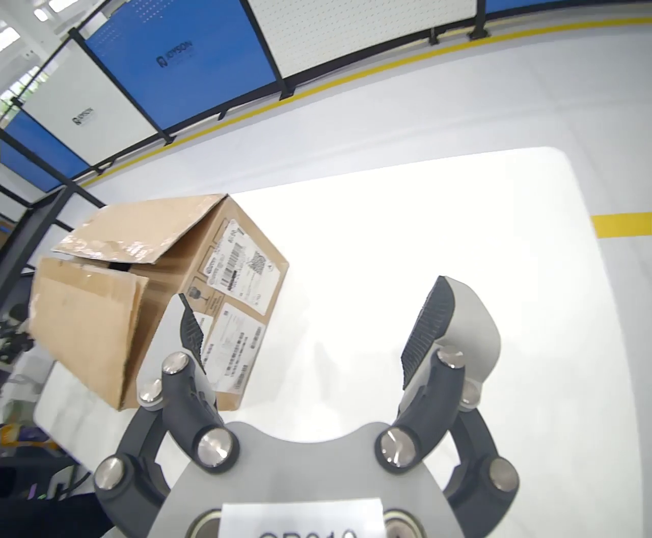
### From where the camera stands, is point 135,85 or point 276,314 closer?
Point 276,314 is the nearer one.

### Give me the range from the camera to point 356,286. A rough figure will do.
I'd estimate 0.35 meters.

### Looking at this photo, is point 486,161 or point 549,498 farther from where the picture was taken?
Point 486,161 is further away.

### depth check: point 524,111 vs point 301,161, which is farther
The farther one is point 301,161.

